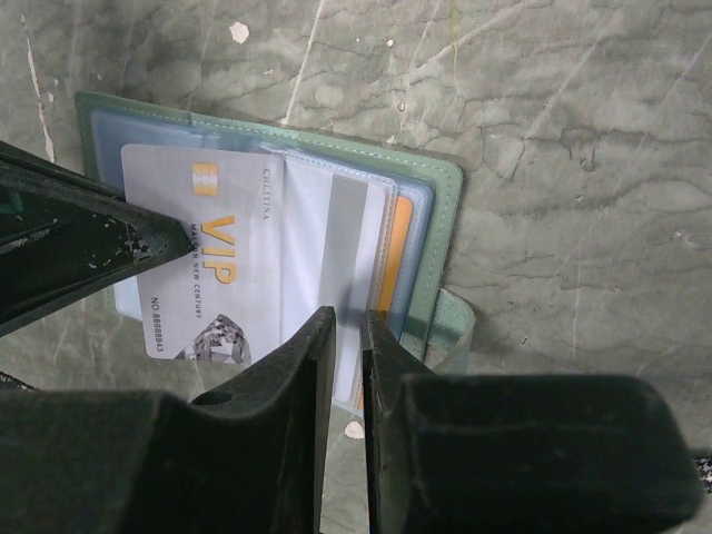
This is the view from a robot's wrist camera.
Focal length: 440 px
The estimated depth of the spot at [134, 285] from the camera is 0.199 m.
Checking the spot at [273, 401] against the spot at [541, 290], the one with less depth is the spot at [273, 401].
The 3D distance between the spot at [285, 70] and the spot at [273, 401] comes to 0.116 m.
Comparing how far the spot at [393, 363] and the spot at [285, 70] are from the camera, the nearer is the spot at [393, 363].
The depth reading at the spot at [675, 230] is 0.115 m.
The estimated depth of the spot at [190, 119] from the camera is 0.167 m.
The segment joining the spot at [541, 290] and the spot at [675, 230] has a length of 0.038 m.
